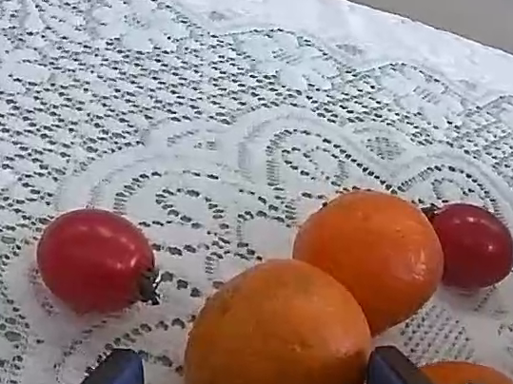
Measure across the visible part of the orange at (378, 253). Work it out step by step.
Actual size ≈ 4.0 cm
Opposite edges: (327, 204), (427, 300)
Apparent size = sqrt((427 - 327)^2 + (300 - 204)^2) = 139 px
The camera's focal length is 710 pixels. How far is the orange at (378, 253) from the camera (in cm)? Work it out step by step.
Distance from the camera = focal length * actual size / apparent size = 710 * 4.0 / 139 = 20.4 cm
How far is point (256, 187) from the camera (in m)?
0.264
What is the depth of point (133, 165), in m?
0.251
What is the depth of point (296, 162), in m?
0.284
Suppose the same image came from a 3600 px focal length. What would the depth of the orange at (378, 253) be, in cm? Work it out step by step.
Distance from the camera = focal length * actual size / apparent size = 3600 * 4.0 / 139 = 103.6 cm
